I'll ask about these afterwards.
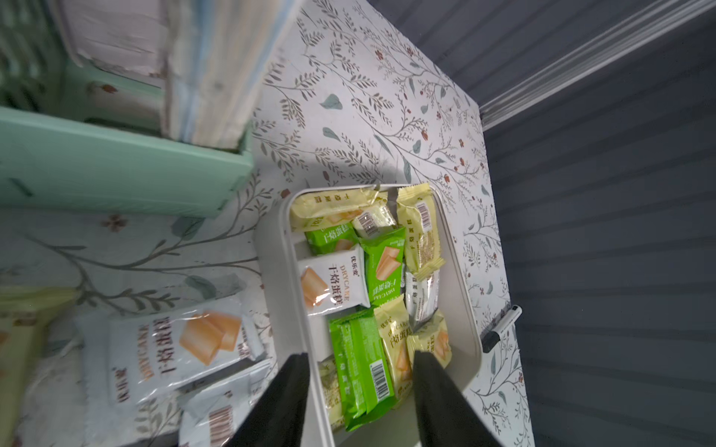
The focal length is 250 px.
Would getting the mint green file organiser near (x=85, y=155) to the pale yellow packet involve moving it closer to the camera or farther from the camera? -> Farther
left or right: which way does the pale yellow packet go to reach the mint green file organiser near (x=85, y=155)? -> Left
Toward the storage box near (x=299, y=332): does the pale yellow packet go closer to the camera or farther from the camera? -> Closer
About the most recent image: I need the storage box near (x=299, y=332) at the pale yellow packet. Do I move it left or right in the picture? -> Right
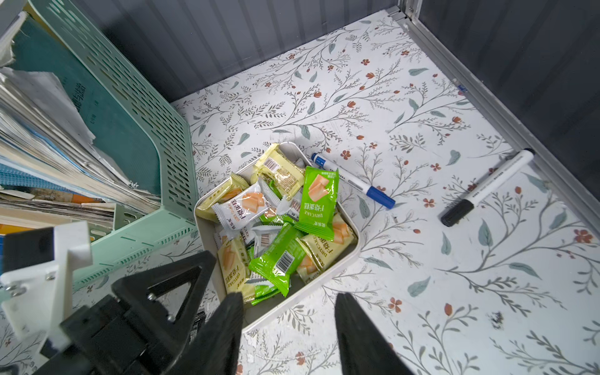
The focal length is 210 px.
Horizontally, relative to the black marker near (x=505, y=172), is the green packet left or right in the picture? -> Left
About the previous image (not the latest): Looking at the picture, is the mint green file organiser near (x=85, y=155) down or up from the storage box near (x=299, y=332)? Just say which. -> Up
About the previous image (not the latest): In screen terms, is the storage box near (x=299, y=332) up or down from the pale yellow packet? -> Down
